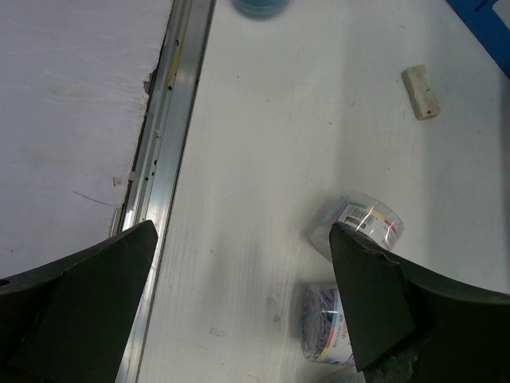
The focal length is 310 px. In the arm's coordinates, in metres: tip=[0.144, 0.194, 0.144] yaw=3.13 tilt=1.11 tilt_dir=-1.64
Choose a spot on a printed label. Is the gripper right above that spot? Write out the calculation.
Printed label: at (367, 221)
Going straight down, the gripper lands at: (231, 246)
Gap right in the image ≈ 0.100 m
Gap up in the image ≈ 0.017 m
Image right, in the arm's axes = (cos(yaw), sin(yaw)) = (cos(3.13), sin(3.13)) = (-1.000, 0.012)
Image up, in the arm's axes = (-sin(yaw), cos(yaw)) = (-0.012, -1.000)
Move = gap right · image right + gap up · image up = 0.100 · (-1.000, 0.012) + 0.017 · (-0.012, -1.000) = (-0.100, -0.016) m
Target = tip + move = (0.144, 0.194) + (-0.100, -0.016) = (0.044, 0.178) m
Distance to move = √((-0.100)² + (-0.016)²) = 0.101 m
Lined up (within 0.02 m)? 0.101 ≥ 0.02, so no
